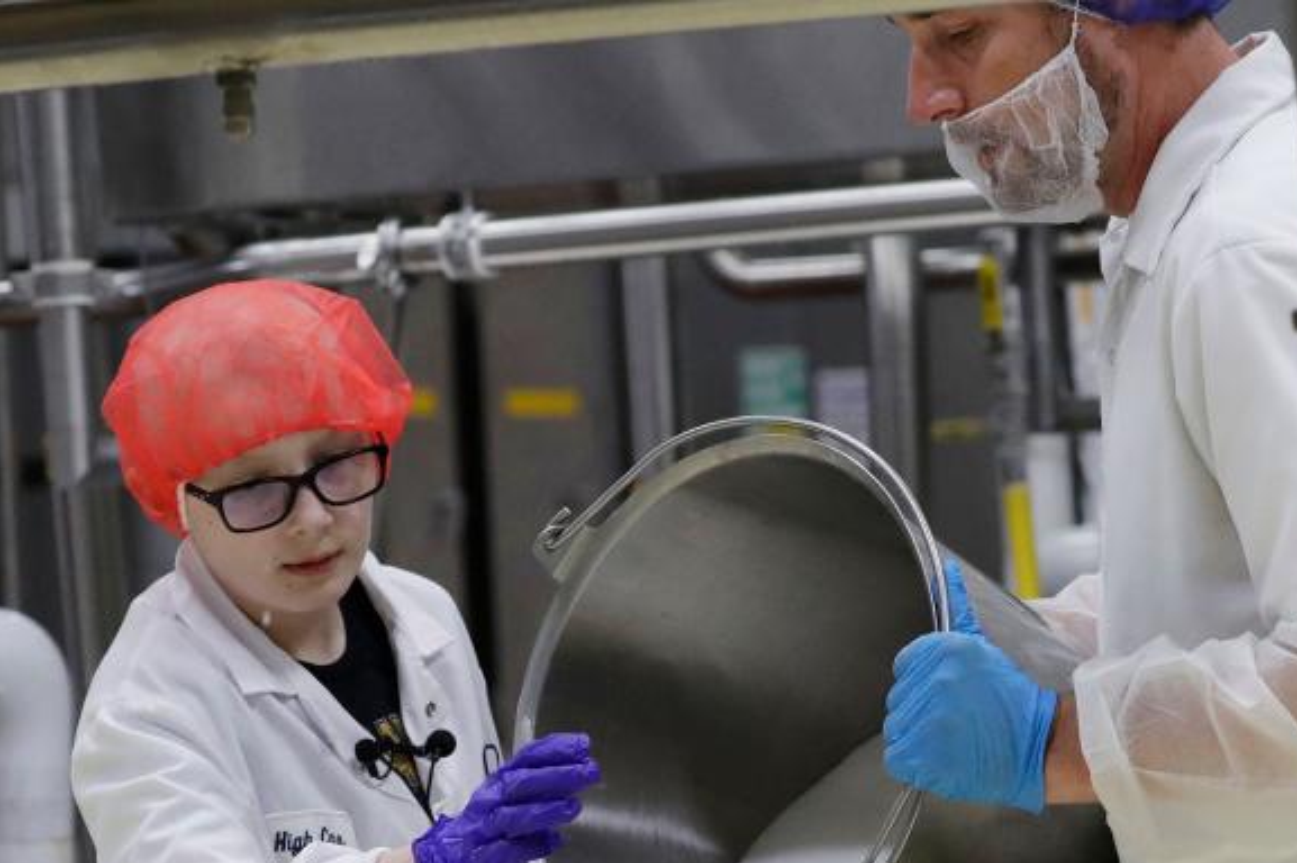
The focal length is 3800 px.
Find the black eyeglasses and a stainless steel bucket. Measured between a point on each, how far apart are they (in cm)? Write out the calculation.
Black eyeglasses: at (286, 491), depth ≈ 275.0 cm
Stainless steel bucket: at (769, 704), depth ≈ 293.5 cm
Gap across the image ≈ 38.3 cm
Depth gap = 293.5 - 275.0 = 18.5 cm
Straight-line distance = sqrt(gap across the image^2 + depth gap^2) = sqrt(38.3^2 + 18.5^2) = 42.5 cm
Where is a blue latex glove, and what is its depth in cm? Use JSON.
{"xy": [967, 715], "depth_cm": 248.6}
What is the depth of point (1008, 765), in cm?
250.1
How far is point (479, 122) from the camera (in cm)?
403.2
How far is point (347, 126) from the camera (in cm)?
404.8
